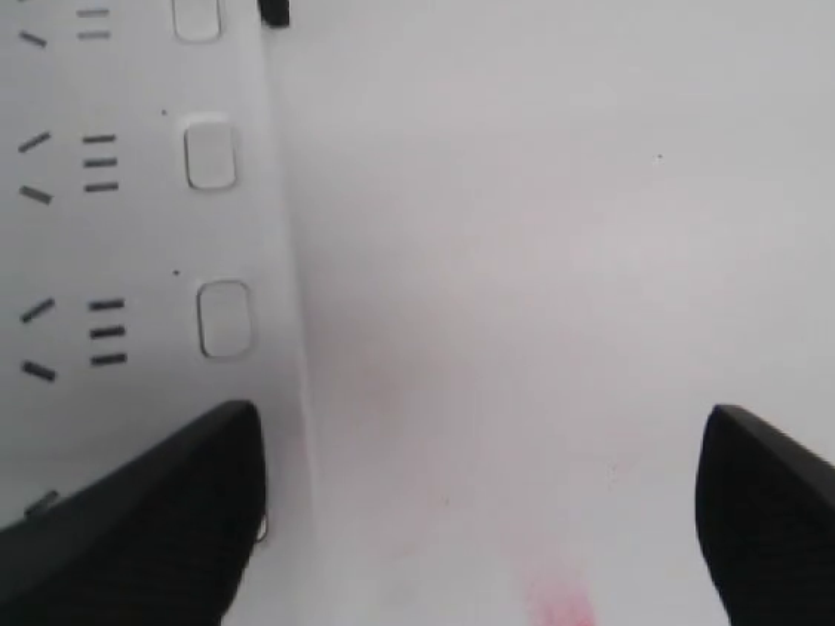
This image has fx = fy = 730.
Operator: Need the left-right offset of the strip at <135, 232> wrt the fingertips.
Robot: It's 8.0 centimeters to the left.
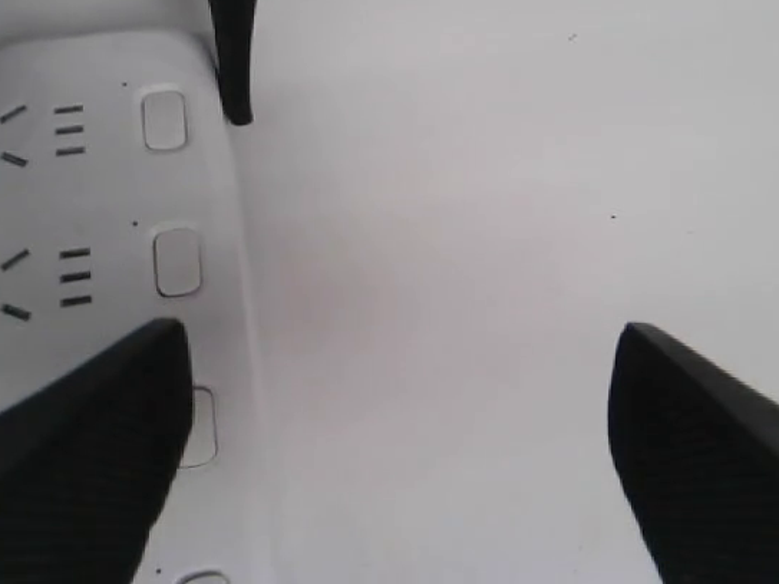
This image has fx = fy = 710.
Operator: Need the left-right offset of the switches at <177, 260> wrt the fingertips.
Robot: It's 5.8 centimeters to the left.
